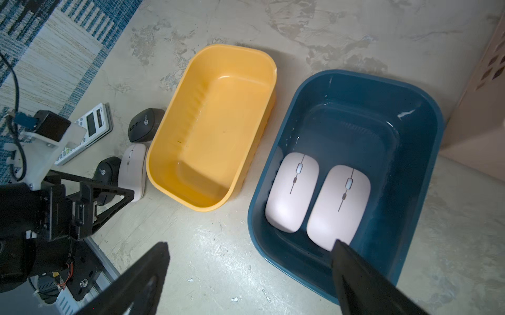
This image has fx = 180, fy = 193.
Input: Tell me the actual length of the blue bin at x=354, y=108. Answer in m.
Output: 0.246 m
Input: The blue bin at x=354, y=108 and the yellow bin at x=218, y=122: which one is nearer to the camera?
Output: the blue bin
